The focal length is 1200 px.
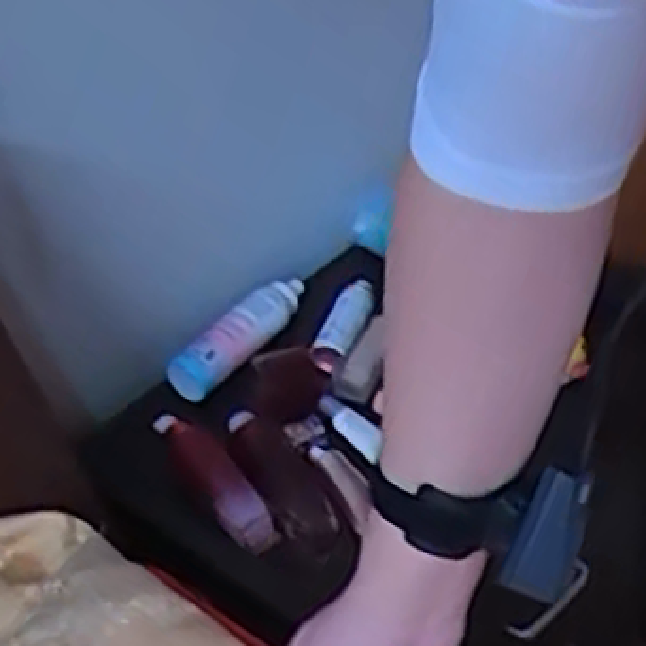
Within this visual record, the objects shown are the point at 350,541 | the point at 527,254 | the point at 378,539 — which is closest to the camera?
the point at 527,254

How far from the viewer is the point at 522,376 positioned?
560mm

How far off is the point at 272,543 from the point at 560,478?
0.361m

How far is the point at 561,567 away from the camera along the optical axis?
585mm

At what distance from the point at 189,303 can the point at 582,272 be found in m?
0.573

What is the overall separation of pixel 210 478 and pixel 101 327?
0.159m

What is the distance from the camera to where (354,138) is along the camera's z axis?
3.943ft

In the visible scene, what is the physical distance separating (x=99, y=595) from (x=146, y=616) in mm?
35

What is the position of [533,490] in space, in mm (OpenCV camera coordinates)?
(106, 84, 595)

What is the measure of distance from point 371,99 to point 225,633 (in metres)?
0.646

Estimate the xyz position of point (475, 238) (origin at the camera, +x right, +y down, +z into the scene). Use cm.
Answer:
(6.6, -3.6, 52.9)

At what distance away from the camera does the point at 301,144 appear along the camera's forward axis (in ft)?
3.798

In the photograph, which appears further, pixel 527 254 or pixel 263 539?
pixel 263 539

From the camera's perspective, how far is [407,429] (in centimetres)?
57.6

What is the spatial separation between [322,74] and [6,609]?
626 millimetres

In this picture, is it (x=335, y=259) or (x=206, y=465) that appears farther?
(x=335, y=259)

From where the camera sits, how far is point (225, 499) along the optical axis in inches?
36.07

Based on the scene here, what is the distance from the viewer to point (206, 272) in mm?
1081

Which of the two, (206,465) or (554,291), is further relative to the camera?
(206,465)

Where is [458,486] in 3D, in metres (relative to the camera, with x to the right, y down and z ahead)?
(0.066, 0.079, 0.577)

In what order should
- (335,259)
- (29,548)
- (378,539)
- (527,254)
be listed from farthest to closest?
(335,259) > (29,548) > (378,539) > (527,254)

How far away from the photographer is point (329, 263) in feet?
3.864

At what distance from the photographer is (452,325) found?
54.4 centimetres
